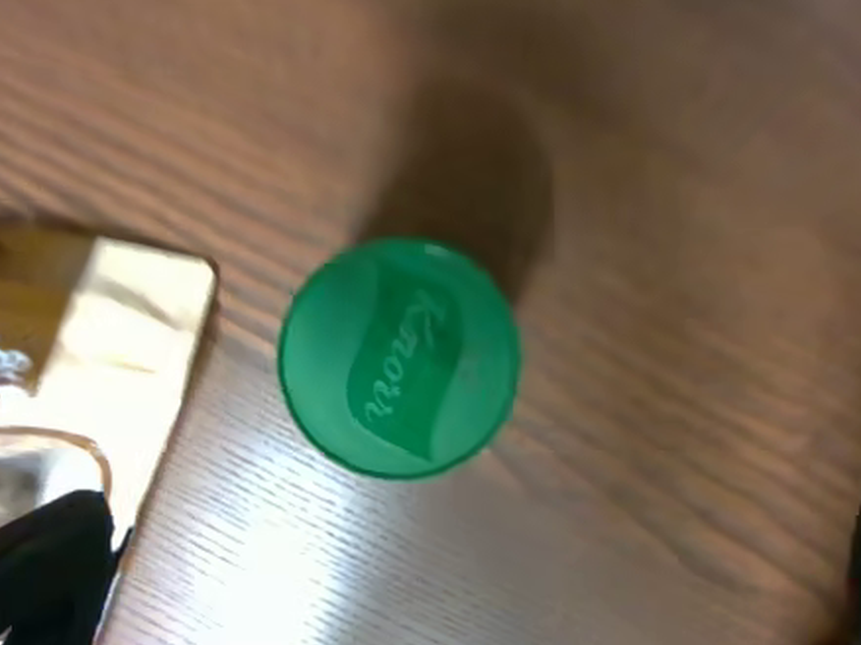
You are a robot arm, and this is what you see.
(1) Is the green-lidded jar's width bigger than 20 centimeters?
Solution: No
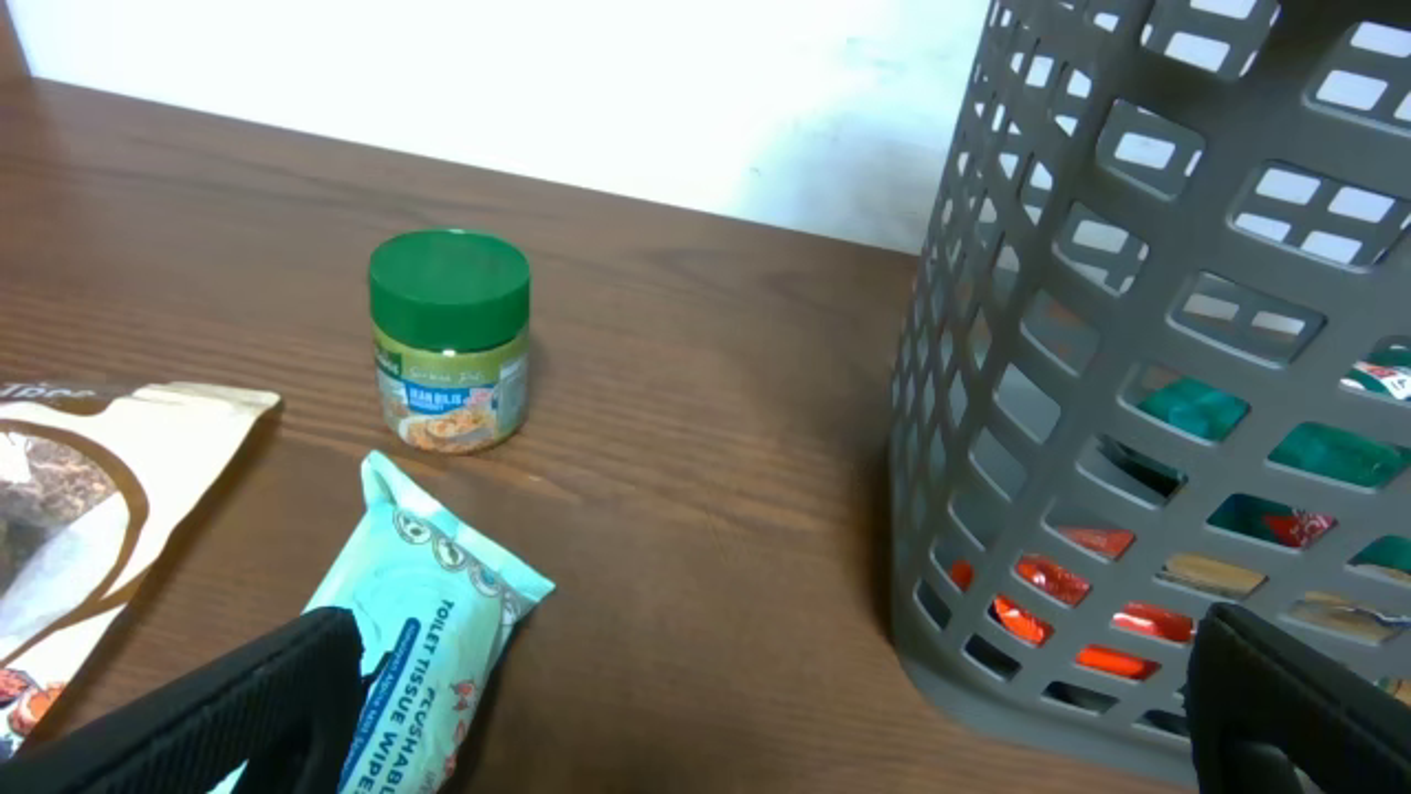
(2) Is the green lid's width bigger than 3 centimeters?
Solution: Yes
